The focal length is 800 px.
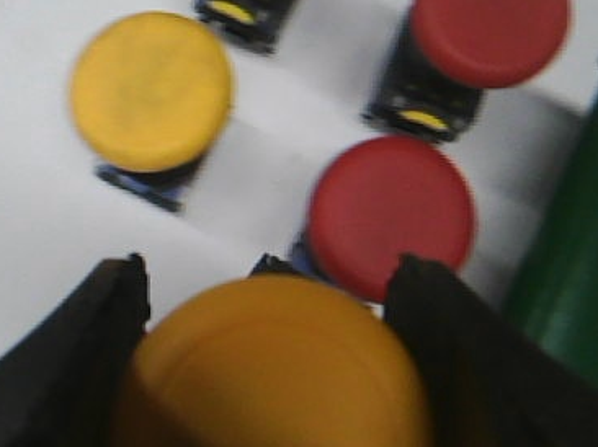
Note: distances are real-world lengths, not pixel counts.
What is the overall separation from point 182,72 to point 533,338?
0.100 metres

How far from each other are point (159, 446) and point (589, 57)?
0.221 m

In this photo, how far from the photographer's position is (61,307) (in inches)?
4.19

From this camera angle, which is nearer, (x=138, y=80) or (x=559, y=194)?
(x=138, y=80)

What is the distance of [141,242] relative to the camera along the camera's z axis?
0.818 ft

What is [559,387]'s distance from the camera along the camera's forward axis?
88mm

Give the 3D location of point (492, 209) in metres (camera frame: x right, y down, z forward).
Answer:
(0.062, -0.005, 0.260)

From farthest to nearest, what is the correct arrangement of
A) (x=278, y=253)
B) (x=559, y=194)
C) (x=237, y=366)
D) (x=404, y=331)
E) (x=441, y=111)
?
(x=278, y=253)
(x=441, y=111)
(x=559, y=194)
(x=404, y=331)
(x=237, y=366)

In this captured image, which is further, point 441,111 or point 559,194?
point 441,111

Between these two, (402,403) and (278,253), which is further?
(278,253)

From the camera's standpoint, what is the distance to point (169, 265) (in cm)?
25.0

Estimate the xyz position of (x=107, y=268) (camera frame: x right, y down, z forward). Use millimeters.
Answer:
(-29, 7, 121)

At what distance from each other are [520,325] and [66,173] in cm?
14.2

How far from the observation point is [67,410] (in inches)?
3.41

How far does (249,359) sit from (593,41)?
215 millimetres

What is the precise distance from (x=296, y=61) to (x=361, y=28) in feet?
0.081

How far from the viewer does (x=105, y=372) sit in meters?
0.104

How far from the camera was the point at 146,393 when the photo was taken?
3.94 inches

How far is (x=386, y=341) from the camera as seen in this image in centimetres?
10.3

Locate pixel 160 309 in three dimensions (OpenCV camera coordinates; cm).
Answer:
(-4.2, 2.6, 24.8)

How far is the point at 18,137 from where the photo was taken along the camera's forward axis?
249 mm

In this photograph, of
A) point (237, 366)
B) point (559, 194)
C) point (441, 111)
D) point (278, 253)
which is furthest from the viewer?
point (278, 253)

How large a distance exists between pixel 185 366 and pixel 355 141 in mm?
169
